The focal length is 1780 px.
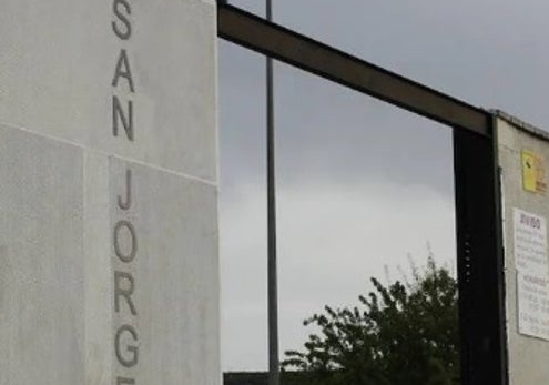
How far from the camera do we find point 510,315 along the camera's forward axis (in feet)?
55.7

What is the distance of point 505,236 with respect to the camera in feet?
56.2

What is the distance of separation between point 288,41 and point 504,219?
3.31 m

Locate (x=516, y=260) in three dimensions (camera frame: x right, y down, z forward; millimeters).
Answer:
(2352, 656, 17220)

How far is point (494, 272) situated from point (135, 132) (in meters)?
5.36

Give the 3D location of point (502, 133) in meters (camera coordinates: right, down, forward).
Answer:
(2.24, -0.58, 17.44)

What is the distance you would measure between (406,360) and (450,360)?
115cm

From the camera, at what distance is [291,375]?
50.3 m

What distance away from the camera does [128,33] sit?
42.8 ft

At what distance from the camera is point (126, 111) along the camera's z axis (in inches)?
506

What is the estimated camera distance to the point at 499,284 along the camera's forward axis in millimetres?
16982

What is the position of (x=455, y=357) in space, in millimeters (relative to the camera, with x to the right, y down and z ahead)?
(4667, 4264, 45667)

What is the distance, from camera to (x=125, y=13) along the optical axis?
42.9ft

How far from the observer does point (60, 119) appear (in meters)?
12.3

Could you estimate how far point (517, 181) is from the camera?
17.5 m
